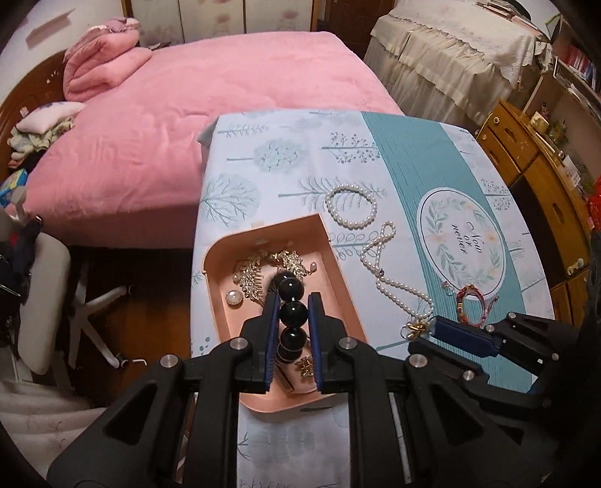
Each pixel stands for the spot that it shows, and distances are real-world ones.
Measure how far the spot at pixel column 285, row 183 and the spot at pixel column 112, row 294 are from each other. 97.0 cm
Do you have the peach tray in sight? yes
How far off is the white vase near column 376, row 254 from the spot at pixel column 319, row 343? no white vase in view
